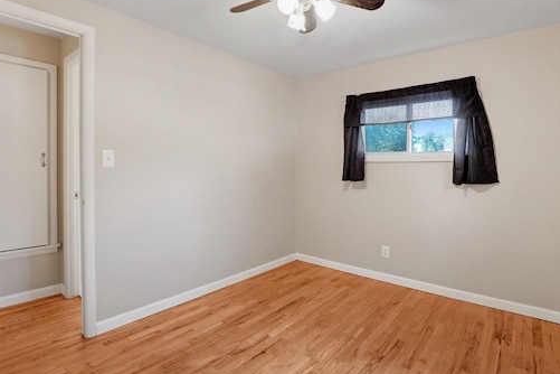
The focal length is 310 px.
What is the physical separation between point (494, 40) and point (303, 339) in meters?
2.90

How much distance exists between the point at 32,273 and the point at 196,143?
1871 millimetres

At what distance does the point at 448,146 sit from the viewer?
287cm

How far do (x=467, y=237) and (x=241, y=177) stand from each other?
7.41 ft

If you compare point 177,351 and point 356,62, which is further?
point 356,62

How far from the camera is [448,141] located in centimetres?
287

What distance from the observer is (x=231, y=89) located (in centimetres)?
316

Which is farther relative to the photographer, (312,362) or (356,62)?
(356,62)

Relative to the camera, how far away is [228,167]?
3180mm

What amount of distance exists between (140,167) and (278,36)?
1.62m

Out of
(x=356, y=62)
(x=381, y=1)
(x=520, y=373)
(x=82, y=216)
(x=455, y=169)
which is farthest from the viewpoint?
(x=356, y=62)

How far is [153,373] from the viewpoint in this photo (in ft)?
6.18

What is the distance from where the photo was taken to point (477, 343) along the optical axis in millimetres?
2159

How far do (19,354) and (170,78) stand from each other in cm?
219

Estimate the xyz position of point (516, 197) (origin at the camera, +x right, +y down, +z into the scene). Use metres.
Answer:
(1.98, 0.08, 2.53)

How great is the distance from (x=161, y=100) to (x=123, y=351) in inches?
73.3

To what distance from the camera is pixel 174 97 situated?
8.75 ft

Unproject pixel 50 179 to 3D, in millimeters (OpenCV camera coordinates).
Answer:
(-2150, -78, 2927)

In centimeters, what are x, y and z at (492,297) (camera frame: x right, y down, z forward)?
(184, 95, 269)

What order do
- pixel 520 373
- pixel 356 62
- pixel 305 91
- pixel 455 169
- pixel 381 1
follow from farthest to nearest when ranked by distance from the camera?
pixel 305 91
pixel 356 62
pixel 455 169
pixel 520 373
pixel 381 1

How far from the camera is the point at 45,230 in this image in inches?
115

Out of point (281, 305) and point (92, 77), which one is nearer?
point (92, 77)

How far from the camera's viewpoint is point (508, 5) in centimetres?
203
